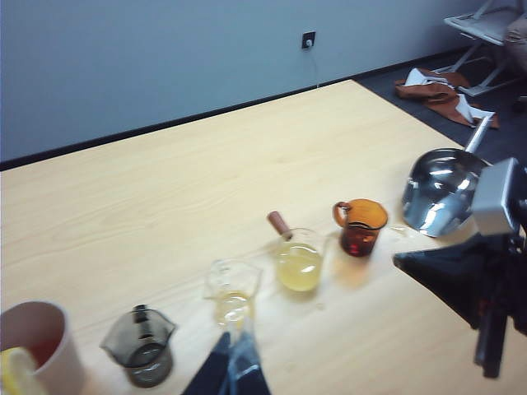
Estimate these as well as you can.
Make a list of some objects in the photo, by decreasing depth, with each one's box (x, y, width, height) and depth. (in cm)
- gray folding chair: [435, 0, 90, 96], 275.9 cm
- brown cloth: [394, 68, 105, 60], 266.2 cm
- stainless steel saucepan: [403, 116, 89, 121], 60.2 cm
- amber glass mug: [333, 199, 55, 58], 50.7 cm
- yellow object: [277, 242, 45, 49], 48.5 cm
- clear glass beaker: [204, 258, 57, 67], 47.9 cm
- gray glass pitcher: [100, 304, 77, 84], 40.3 cm
- pink cup: [0, 301, 85, 94], 35.7 cm
- yellow object: [1, 347, 47, 48], 28.3 cm

